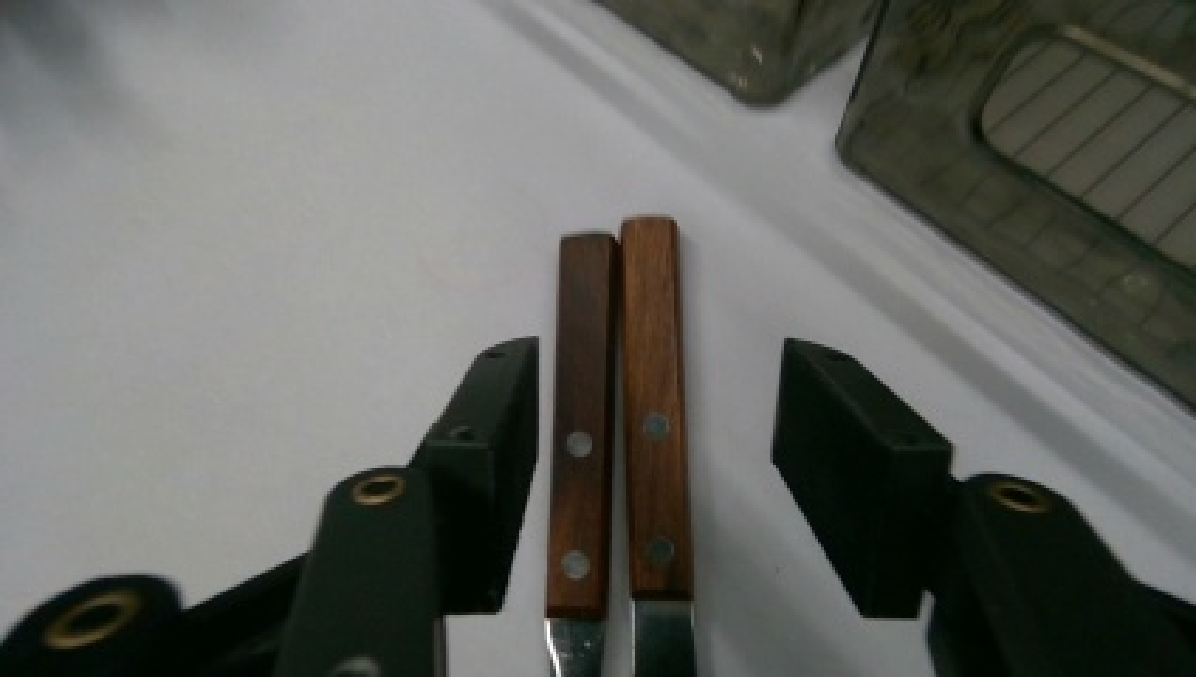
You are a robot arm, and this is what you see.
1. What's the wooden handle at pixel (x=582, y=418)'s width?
Roughly 1.3 centimetres
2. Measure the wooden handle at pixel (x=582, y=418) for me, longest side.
Roughly 9.2 centimetres
